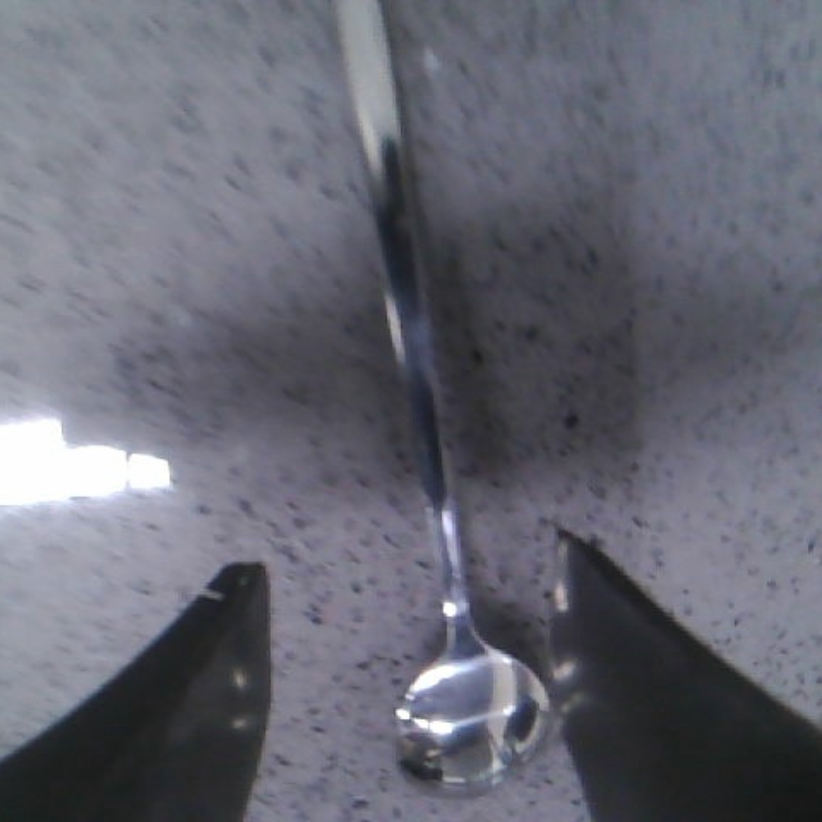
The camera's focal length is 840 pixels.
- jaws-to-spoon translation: Right 0.5 inches, down 2.7 inches and forward 2.4 inches.
